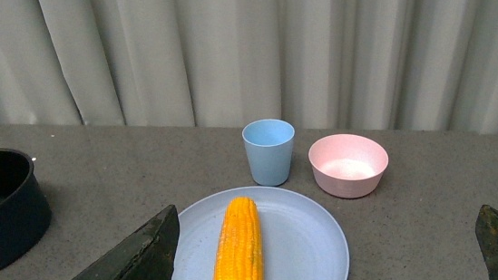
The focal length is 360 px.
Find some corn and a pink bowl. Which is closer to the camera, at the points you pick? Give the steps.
Corn: at (239, 271), depth ≈ 35.9 cm
Pink bowl: at (349, 162), depth ≈ 59.5 cm
Depths: 35.9 < 59.5
Answer: corn
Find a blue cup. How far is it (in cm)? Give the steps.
Pixel: (268, 138)
Edges: (246, 152), (291, 152)
Span in pixels = 291 − 246 = 45 px
True span ≈ 6.5 cm
Distance from the camera = focal length × true span / span in pixels = 360 × 6.5 / 45 = 52.0 cm
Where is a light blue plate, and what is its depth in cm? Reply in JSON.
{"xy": [305, 248], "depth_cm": 44.1}
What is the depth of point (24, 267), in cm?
42.8
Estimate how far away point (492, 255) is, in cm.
9.2
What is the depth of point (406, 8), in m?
0.605
